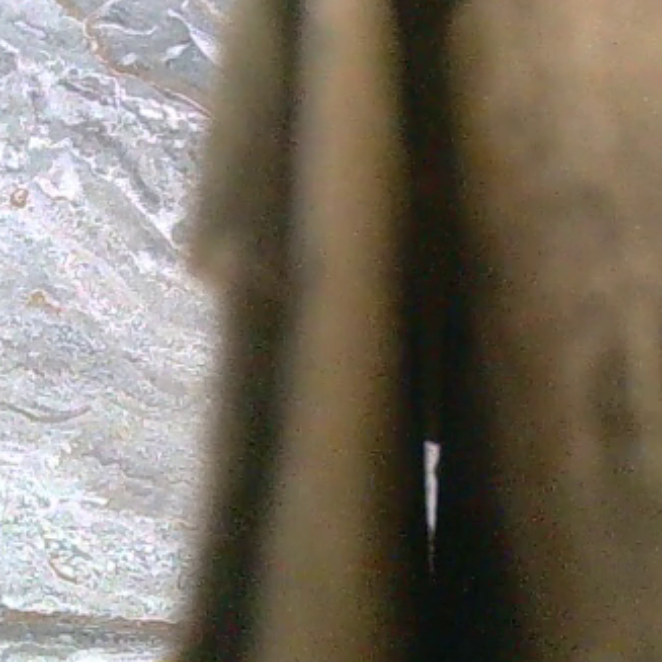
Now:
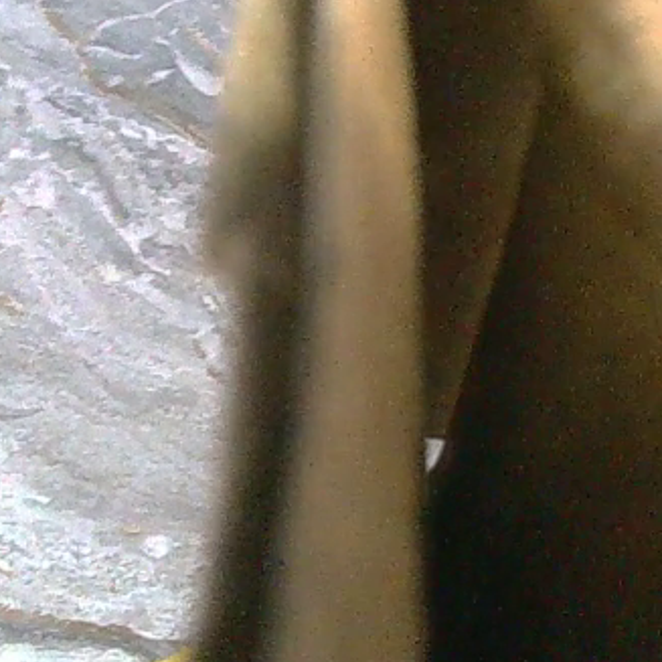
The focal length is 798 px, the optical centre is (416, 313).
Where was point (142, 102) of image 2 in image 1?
[160, 80]
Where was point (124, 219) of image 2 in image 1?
[154, 204]
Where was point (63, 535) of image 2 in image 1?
[125, 535]
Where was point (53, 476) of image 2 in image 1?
[108, 476]
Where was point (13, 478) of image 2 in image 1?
[68, 482]
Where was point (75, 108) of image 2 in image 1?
[92, 90]
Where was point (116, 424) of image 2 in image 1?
[166, 417]
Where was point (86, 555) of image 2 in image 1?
[149, 554]
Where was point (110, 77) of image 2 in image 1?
[123, 56]
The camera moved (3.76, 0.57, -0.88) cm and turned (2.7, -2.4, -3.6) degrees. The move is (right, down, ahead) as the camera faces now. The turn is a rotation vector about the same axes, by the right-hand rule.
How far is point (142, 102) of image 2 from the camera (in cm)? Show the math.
Match in image 1: (160, 80)
Lens distortion: small
Corrected for the turn = (160, 80) rotated by (-2.7, 2.4, 3.6) degrees = (213, 109)
Disparity in x = 213 − 142 = 71 px
Pixels from centre = 213 − 416 = -203 px
Depth = (focal length × move right − pixels from centre × move ahead) ÷ disparity = (798 × 3.76 − (-203) × (-0.88)) ÷ 71 = (3000.48 − 178.64) ÷ 71 = 2821.84 ÷ 71 = 39.7 cm
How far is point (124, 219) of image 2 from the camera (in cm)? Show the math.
Match in image 1: (154, 204)
Lens distortion: small
Corrected for the turn = (154, 204) rotated by (-2.7, 2.4, 3.6) degrees = (198, 228)
Disparity in x = 198 − 124 = 74 px
Pixels from centre = 198 − 416 = -218 px
Depth = (focal length × move right − pixels from centre × move ahead) ÷ disparity = (798 × 3.76 − (-218) × (-0.88)) ÷ 74 = (3000.48 − 191.84) ÷ 74 = 2808.64 ÷ 74 = 38.0 cm
